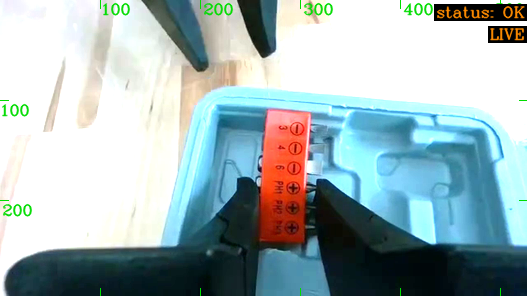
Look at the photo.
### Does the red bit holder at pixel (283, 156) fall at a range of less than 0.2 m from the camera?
yes

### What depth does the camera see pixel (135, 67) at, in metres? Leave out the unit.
0.143

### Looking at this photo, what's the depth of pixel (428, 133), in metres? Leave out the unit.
0.112

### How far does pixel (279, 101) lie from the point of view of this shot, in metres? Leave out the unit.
0.117

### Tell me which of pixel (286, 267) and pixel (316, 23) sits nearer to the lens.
pixel (286, 267)

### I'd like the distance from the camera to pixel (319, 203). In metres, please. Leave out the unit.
0.091

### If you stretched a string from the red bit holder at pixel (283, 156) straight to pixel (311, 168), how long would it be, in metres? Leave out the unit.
0.014

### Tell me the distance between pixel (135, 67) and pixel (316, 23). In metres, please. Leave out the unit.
0.100

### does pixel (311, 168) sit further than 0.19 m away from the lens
no

